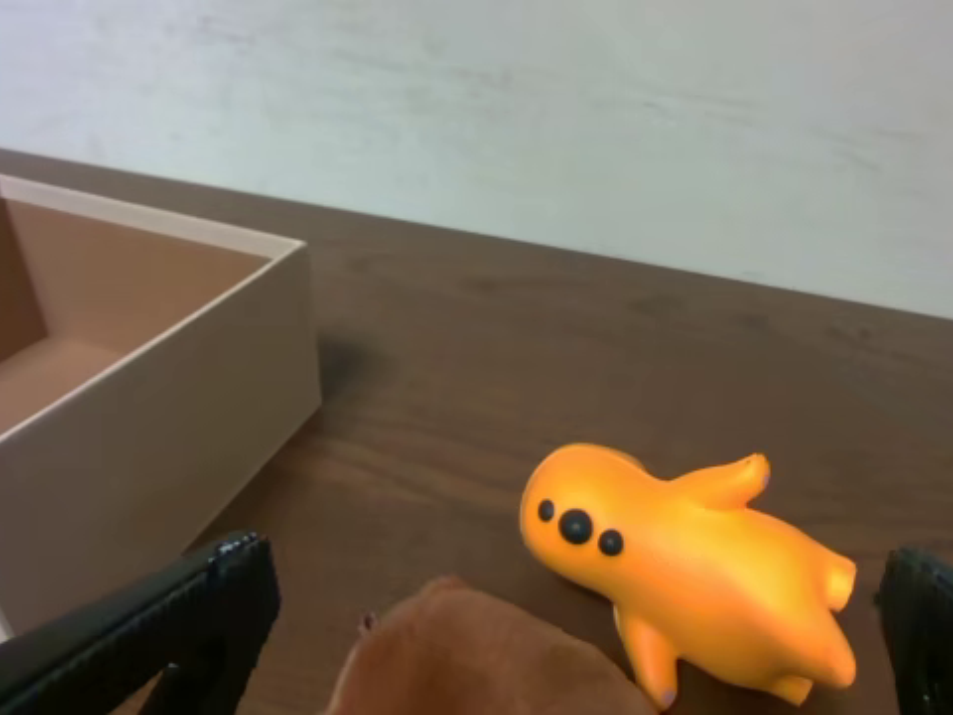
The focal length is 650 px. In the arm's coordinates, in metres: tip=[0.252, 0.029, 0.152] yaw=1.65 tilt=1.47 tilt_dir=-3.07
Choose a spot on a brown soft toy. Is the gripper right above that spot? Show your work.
Brown soft toy: at (455, 656)
Going straight down, the gripper lands: below the image
Gap right in the image ≈ -0.028 m
Gap up in the image ≈ 0.056 m
Image right, in the arm's axes = (cos(yaw), sin(yaw)) = (cos(1.65), sin(1.65)) = (-0.079, 0.997)
Image up, in the arm's axes = (-sin(yaw), cos(yaw)) = (-0.997, -0.079)
Move = gap right × image right + gap up × image up = -0.028 × (-0.079, 0.997) + 0.056 × (-0.997, -0.079) = (-0.054, -0.032) m
Goal = tip + move = (0.252, 0.029) + (-0.054, -0.032) = (0.198, -0.003) m
Length of the move = √((-0.054)² + (-0.032)²) = 0.063 m
Lined up (within 0.02 m)? 0.063 ≥ 0.02, so no
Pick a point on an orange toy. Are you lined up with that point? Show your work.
Orange toy: at (721, 582)
Going straight down, the gripper lands: below the image
Gap right in the image ≈ 0.063 m
Gap up in the image ≈ 0.097 m
Image right, in the arm's axes = (cos(yaw), sin(yaw)) = (cos(1.65), sin(1.65)) = (-0.079, 0.997)
Image up, in the arm's axes = (-sin(yaw), cos(yaw)) = (-0.997, -0.079)
Move = gap right × image right + gap up × image up = 0.063 × (-0.079, 0.997) + 0.097 × (-0.997, -0.079) = (-0.102, 0.055) m
Goal = tip + move = (0.252, 0.029) + (-0.102, 0.055) = (0.150, 0.084) m
Length of the move = √((-0.102)² + 0.055²) = 0.116 m
Lined up (within 0.02 m)? 0.116 ≥ 0.02, so no
